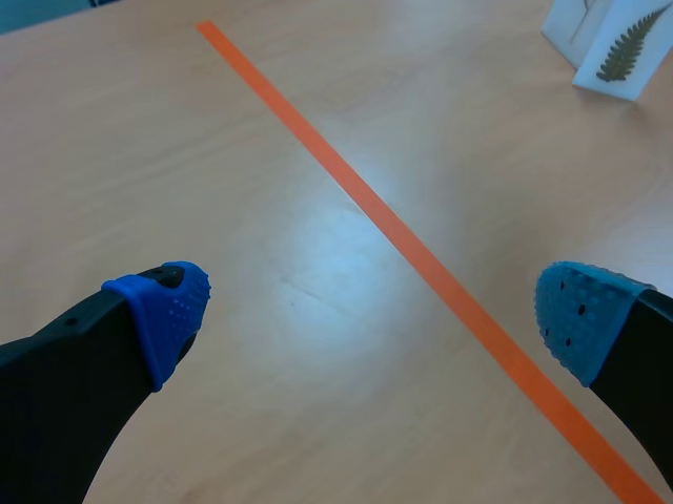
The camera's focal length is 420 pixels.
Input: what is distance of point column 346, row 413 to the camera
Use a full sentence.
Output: Seen from the camera, point column 346, row 413 lies at a depth of 25.9 centimetres.
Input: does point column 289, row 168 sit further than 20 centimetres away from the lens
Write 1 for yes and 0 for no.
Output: 1
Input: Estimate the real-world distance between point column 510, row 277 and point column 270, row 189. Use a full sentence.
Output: The estimated distance from point column 270, row 189 to point column 510, row 277 is 20.0 centimetres.
